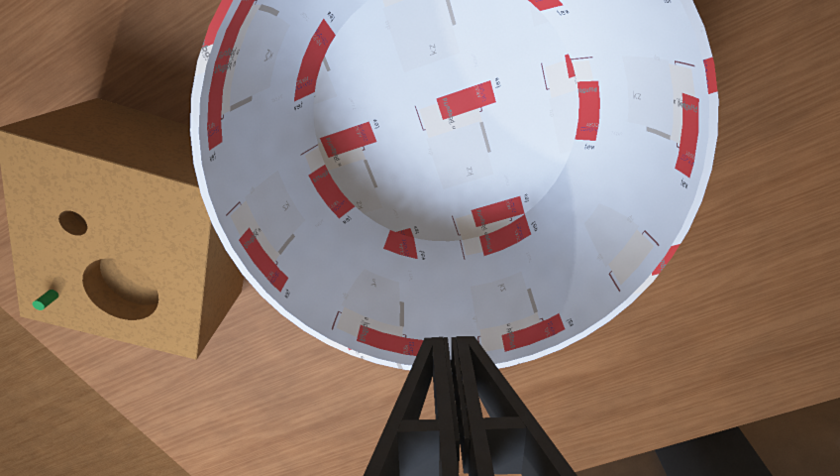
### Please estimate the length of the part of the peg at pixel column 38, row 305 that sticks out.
Approximately 1 cm

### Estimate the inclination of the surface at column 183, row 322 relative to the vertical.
Approximately 90°

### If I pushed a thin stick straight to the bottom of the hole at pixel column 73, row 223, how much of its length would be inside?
Approximately 1 cm

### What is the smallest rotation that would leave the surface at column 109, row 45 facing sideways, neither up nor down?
Approximately 90°

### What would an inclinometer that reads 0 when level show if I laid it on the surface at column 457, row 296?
Approximately 74°

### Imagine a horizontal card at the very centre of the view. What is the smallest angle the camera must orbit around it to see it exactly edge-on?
Approximately 62°

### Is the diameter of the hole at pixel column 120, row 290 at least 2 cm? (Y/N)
Y

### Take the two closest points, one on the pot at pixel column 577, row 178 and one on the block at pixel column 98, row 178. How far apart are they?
Approximately 1 cm

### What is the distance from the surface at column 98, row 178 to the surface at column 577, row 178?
Approximately 27 cm

